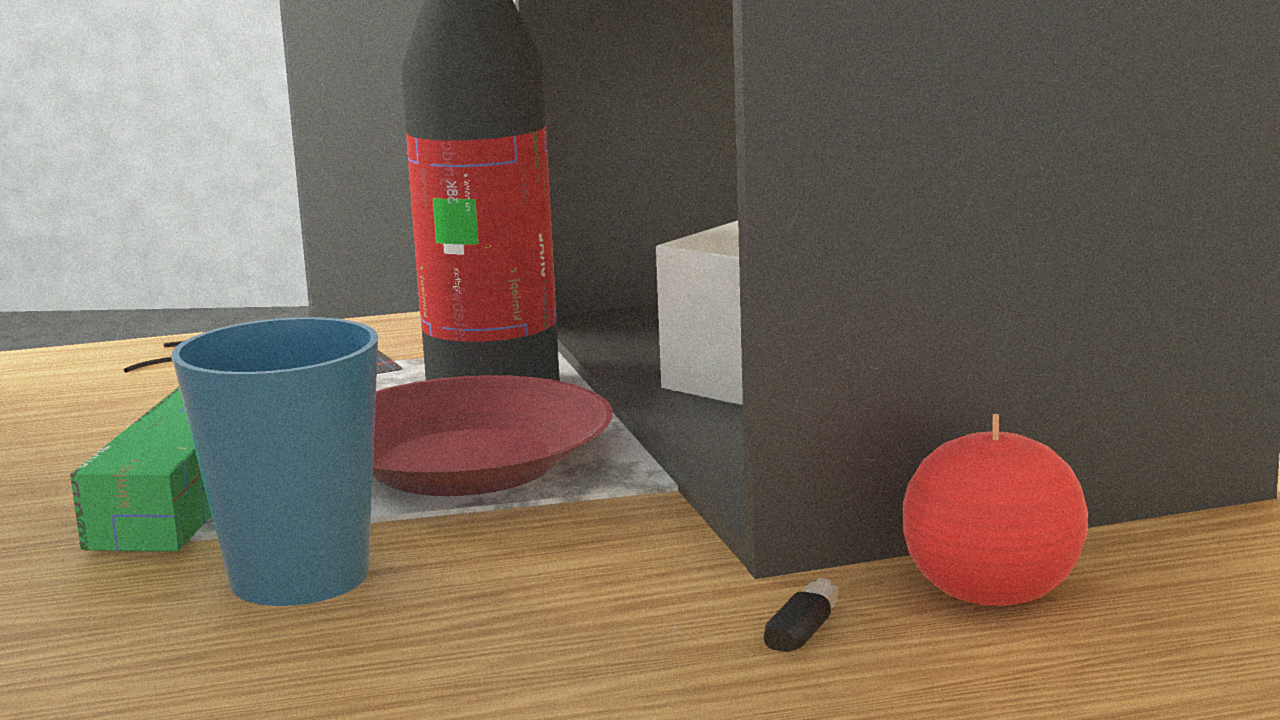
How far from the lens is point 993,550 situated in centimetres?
68.2

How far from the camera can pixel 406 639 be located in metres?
0.709

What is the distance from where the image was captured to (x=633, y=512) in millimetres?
831

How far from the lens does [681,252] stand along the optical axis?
0.943 m

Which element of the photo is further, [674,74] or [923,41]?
[674,74]

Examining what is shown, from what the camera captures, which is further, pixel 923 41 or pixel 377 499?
pixel 377 499

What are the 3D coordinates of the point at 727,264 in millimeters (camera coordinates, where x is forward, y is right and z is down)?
(925, 46, -50)

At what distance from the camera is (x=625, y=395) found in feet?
3.177

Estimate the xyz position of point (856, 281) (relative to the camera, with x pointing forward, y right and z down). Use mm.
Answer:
(727, 89, -32)

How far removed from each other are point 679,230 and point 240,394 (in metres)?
0.485

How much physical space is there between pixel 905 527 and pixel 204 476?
11.40 inches

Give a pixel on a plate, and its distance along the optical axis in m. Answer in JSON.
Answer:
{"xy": [480, 432], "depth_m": 0.930}

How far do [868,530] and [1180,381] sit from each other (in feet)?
0.512

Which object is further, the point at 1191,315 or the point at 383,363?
the point at 383,363

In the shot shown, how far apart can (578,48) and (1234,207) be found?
1.501 feet

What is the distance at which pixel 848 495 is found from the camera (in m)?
0.753

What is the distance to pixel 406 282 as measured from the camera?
2478 mm

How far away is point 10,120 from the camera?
431.8 cm
